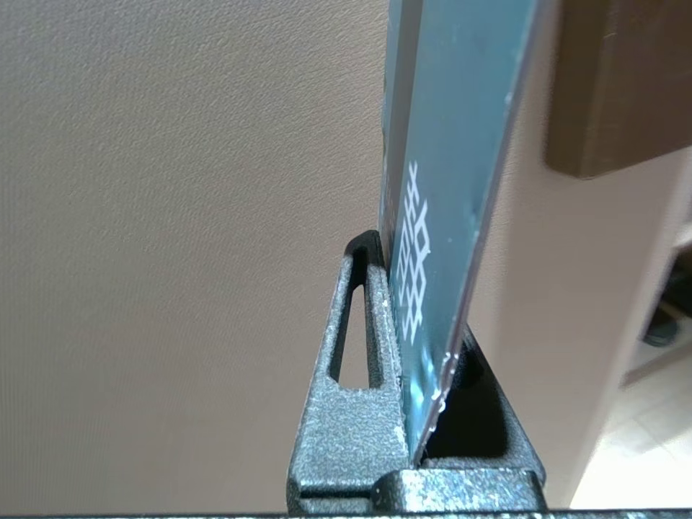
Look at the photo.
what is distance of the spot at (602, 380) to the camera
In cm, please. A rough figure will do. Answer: The camera is 36 cm from the spot at (602, 380).
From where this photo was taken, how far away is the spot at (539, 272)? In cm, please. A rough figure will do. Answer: The spot at (539, 272) sits about 26 cm away.
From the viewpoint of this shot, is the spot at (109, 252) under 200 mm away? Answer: yep
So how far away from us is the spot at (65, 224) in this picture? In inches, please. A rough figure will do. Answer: I'd say 6 in.
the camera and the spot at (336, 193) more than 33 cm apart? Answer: nope
